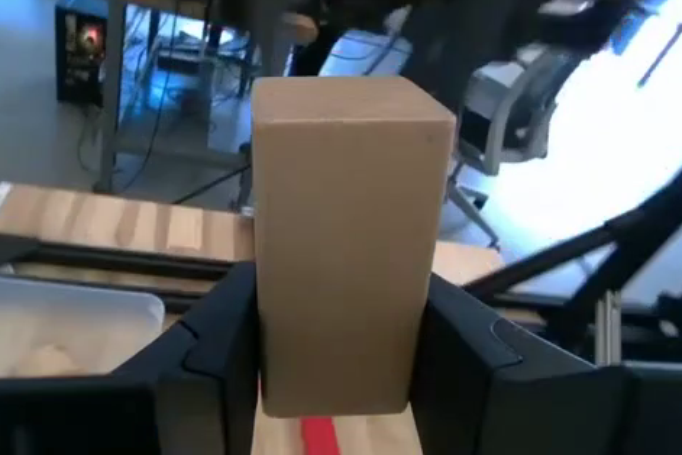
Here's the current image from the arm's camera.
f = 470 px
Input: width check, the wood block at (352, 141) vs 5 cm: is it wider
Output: No
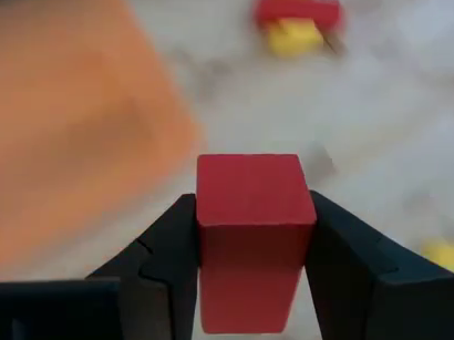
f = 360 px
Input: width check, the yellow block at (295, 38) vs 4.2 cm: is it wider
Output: No
